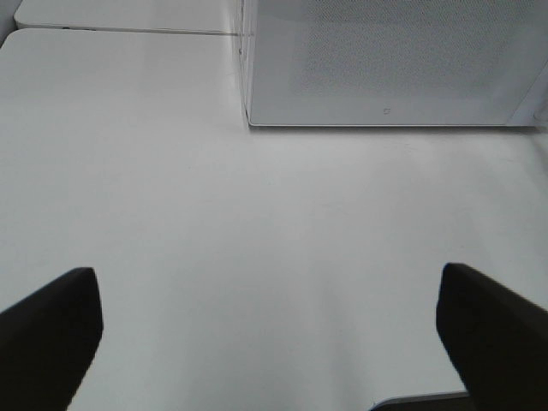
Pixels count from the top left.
Query: How far away does the surface at (148, 389) sit from the point where this was shot?
A. 33 cm
B. 17 cm
C. 8 cm
D. 67 cm
Result: A. 33 cm
Query: Distance of the surface at (393, 379) from the lens?
A. 74 cm
B. 154 cm
C. 35 cm
D. 17 cm
Result: C. 35 cm
Query: What's the range from the camera to the surface at (85, 226)?
A. 5 cm
B. 43 cm
C. 11 cm
D. 22 cm
Result: B. 43 cm
Query: How far is the surface at (180, 51) from me, looking through this camera?
A. 135 cm
B. 66 cm
Result: B. 66 cm
